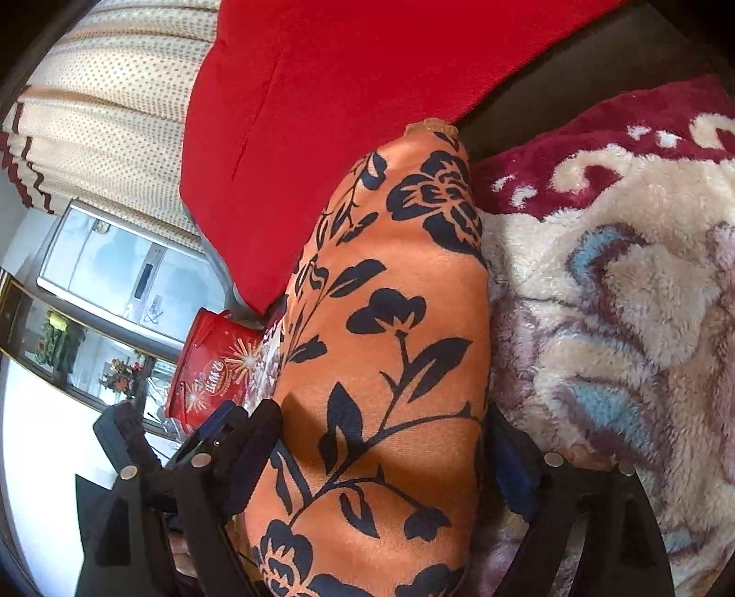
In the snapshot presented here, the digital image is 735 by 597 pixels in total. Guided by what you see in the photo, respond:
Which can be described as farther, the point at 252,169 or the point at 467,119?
the point at 252,169

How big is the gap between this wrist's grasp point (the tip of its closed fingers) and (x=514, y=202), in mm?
140

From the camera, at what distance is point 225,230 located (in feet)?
1.981

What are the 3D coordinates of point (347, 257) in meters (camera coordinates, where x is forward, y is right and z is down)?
(0.131, -0.012, -0.031)

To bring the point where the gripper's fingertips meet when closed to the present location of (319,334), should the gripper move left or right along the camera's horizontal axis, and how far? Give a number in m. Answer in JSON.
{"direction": "left", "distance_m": 0.023}

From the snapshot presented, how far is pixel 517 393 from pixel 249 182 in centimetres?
51.0

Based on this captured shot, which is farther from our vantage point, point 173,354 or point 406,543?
point 173,354

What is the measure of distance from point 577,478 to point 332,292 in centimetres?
12.0

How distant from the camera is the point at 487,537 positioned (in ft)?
0.273

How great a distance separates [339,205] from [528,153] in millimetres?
138

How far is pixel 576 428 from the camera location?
77 mm

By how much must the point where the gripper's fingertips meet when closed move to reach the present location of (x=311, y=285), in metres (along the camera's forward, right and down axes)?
(0.018, -0.034, -0.056)

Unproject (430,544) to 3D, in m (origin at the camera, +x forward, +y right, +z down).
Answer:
(0.066, 0.018, 0.069)

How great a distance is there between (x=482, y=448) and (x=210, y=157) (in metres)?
0.673

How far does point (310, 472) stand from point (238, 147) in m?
0.516

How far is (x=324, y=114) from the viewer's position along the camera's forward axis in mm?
253

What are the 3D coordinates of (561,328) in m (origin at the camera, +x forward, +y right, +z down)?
(0.097, 0.077, 0.002)

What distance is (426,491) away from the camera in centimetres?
7.5

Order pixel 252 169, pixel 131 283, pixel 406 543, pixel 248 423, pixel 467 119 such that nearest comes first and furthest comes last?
pixel 406 543, pixel 248 423, pixel 467 119, pixel 252 169, pixel 131 283

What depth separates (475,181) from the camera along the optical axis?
0.607 ft

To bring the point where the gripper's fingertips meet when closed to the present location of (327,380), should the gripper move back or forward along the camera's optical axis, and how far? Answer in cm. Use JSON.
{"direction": "back", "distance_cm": 2.6}

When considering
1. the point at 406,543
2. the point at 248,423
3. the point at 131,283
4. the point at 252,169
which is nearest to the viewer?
the point at 406,543

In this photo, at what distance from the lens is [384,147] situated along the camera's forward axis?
0.496ft

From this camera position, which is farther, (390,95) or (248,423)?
(390,95)

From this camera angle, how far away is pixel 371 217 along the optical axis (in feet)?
0.442

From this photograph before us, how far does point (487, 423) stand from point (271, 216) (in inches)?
18.23

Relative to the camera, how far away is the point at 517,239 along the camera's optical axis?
134mm
